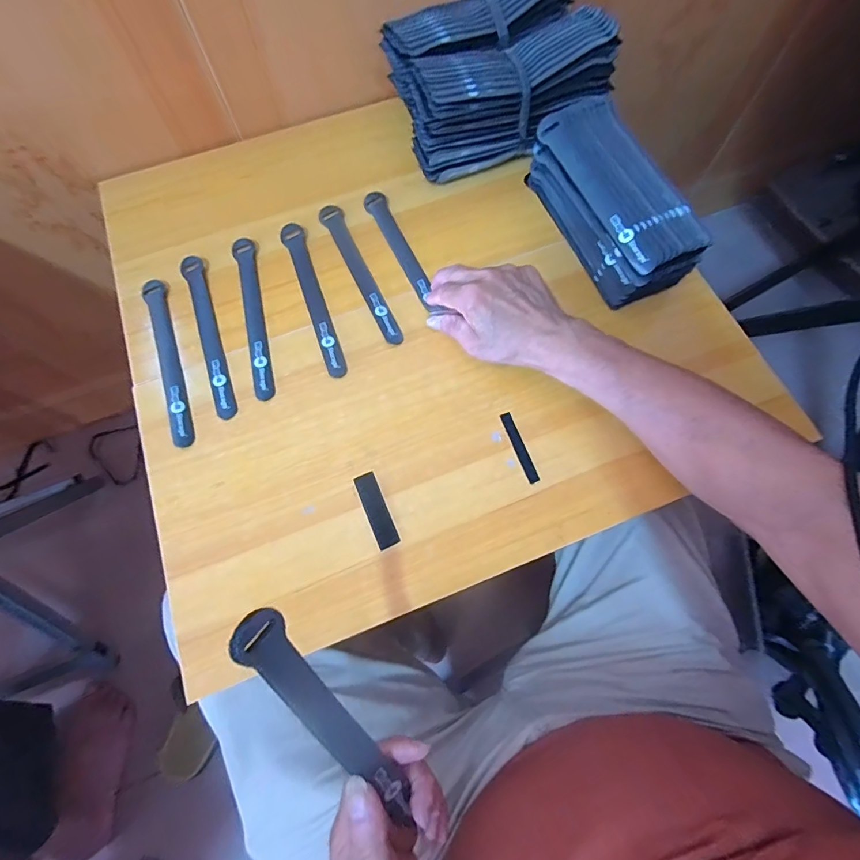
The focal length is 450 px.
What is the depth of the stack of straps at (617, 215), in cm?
46.1
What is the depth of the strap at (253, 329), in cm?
47.5
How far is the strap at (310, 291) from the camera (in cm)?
47.9
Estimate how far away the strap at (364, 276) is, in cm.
49.0
